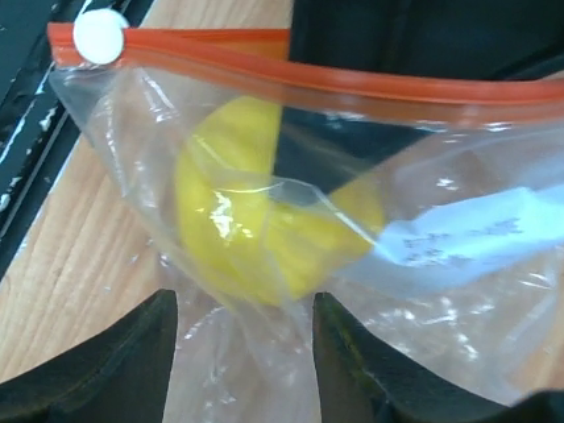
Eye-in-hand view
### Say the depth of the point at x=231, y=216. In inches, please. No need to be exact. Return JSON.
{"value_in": 6}

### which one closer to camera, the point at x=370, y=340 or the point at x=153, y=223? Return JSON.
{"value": "point at x=370, y=340"}

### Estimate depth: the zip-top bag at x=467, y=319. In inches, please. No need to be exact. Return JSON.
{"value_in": 10}

